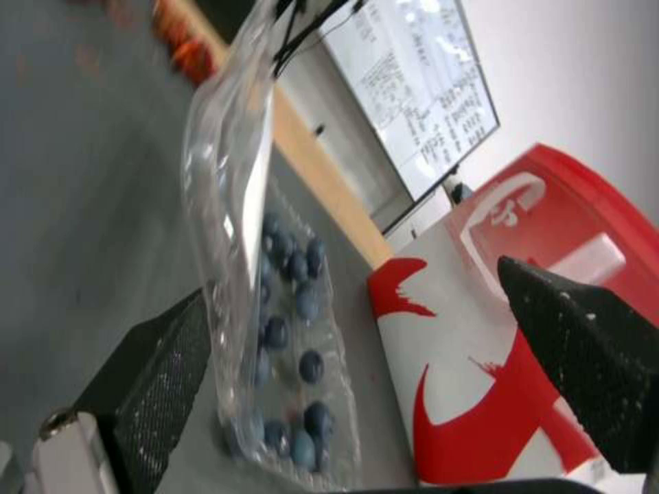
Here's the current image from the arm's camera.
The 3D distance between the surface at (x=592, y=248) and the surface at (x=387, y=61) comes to 2209 millimetres.
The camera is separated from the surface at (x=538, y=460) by 293 millimetres.
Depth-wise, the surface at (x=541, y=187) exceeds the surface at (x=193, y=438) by 179 millimetres.
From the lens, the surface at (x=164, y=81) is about 282 millimetres away.
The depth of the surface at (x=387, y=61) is 2261 millimetres.
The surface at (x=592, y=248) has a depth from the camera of 279 millimetres.
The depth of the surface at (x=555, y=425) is 293 millimetres.
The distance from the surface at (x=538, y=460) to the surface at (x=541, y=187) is 196 millimetres.
